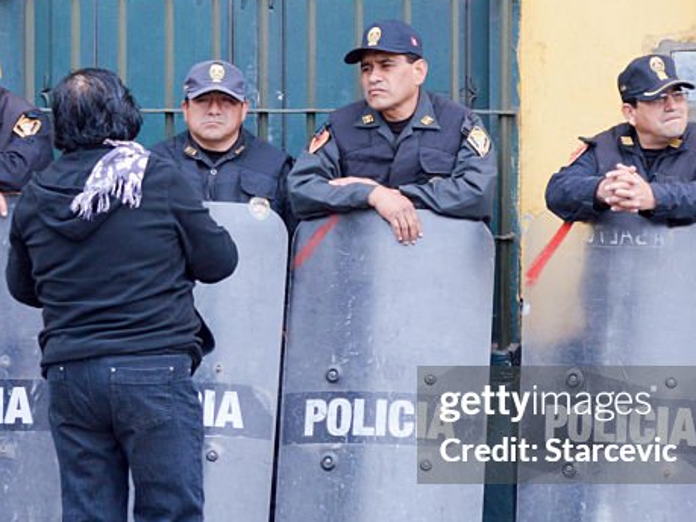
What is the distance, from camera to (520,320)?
6873 millimetres

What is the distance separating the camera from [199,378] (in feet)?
21.2

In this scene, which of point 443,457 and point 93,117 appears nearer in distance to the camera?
point 93,117

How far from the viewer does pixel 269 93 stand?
7125mm

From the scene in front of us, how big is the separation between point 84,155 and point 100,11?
1969 mm

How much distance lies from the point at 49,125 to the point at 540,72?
164 cm

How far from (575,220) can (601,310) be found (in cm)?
29

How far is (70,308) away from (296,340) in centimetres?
133

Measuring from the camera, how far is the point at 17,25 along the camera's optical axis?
718 centimetres

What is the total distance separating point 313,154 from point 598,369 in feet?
3.67

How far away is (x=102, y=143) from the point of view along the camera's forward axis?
5.29 m

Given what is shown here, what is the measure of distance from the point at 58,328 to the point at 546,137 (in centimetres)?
218

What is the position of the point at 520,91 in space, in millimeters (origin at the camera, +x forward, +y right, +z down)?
(6909, 578, -566)

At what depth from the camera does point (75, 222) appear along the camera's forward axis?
5.23m

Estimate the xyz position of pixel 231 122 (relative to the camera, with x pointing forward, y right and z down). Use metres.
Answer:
(6.54, -0.37, -0.44)

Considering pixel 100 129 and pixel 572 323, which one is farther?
pixel 572 323

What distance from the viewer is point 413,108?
6508mm

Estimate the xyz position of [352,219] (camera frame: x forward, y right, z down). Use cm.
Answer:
(641, 1, -13)

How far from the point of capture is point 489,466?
673 cm

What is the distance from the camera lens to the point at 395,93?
6.45 meters
